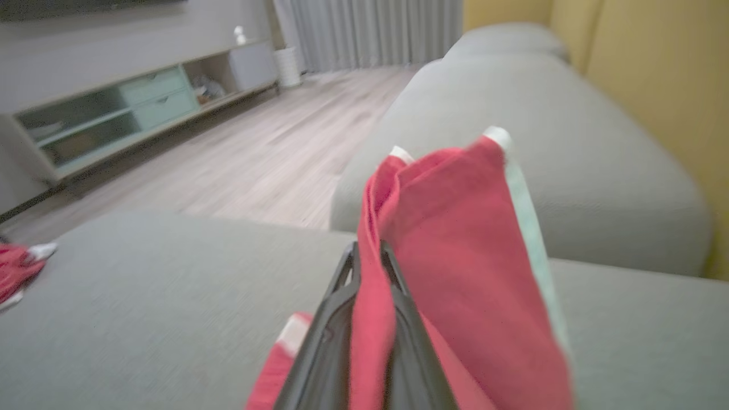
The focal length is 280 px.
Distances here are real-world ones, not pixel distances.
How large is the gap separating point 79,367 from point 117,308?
63 millimetres

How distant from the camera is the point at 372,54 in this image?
323.5 centimetres

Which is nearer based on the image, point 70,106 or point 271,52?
point 70,106

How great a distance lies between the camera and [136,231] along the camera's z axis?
15.98 inches

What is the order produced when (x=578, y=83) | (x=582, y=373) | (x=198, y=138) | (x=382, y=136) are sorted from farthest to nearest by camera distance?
(x=198, y=138) → (x=578, y=83) → (x=382, y=136) → (x=582, y=373)

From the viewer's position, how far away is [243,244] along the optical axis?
340 millimetres

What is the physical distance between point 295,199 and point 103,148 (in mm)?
1375

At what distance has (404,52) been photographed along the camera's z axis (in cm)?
311.0

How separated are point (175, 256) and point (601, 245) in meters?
0.543

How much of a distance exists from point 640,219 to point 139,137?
2311mm

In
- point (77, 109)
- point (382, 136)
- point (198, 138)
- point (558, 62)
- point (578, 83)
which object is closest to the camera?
point (382, 136)

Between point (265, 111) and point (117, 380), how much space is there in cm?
253.4

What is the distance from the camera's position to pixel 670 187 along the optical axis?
360mm

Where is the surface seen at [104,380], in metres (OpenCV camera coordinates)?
(-0.201, 0.118, 0.207)

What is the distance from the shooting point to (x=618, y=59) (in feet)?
2.516

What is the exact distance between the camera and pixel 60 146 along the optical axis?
155.6 cm

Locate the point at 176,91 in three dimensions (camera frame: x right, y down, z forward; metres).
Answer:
(-1.291, -0.930, 1.888)

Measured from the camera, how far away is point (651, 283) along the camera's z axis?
0.762ft

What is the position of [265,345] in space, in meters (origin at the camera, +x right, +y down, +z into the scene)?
(-0.076, 0.090, 0.212)

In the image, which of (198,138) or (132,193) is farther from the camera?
(198,138)

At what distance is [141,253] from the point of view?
0.350m

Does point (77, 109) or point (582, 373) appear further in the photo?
point (77, 109)

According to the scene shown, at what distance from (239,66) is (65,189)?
1.516 metres
